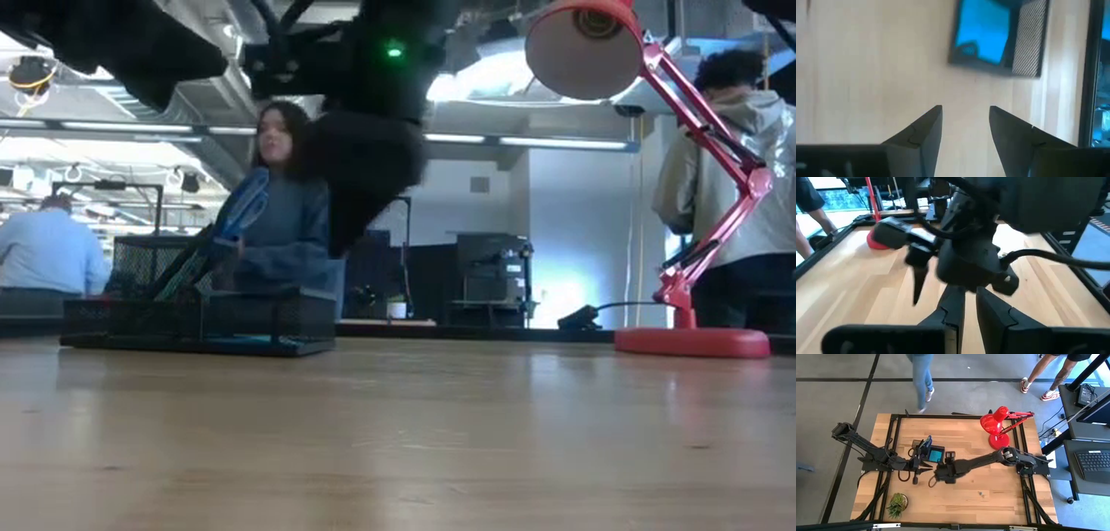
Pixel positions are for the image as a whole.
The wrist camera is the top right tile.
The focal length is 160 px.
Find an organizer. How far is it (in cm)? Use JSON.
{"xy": [1026, 46], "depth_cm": 21.0}
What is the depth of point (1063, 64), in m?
0.320
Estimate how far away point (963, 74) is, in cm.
20.1
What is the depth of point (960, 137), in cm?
20.3
